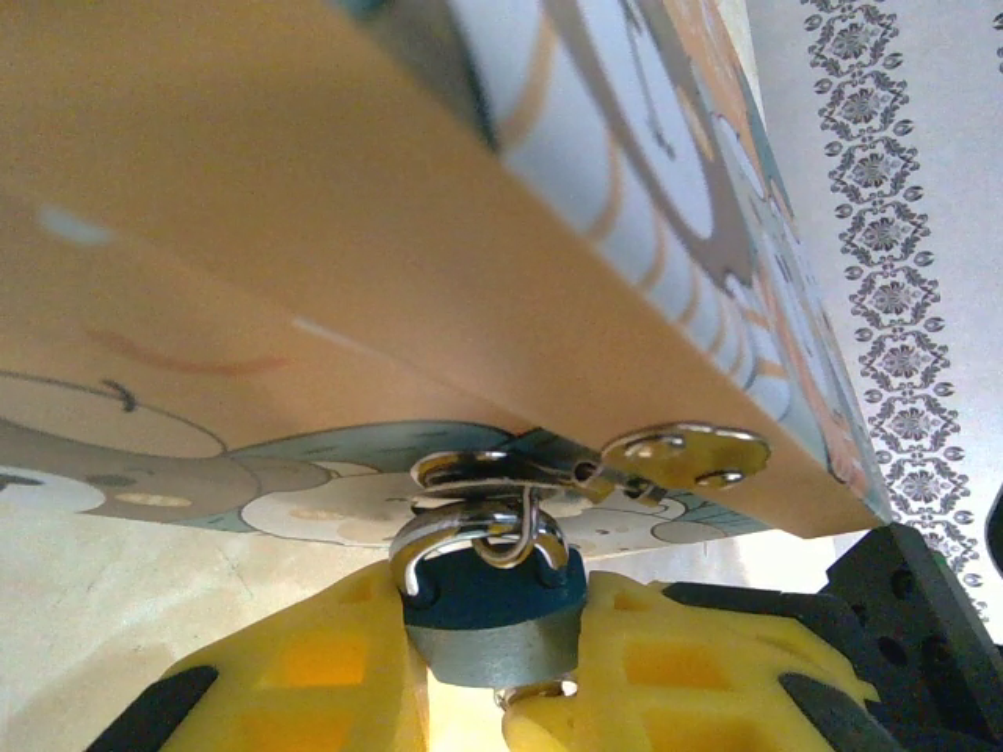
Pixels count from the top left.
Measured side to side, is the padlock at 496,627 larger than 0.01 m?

yes

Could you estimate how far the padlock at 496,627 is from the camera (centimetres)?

7.6 cm, roughly.

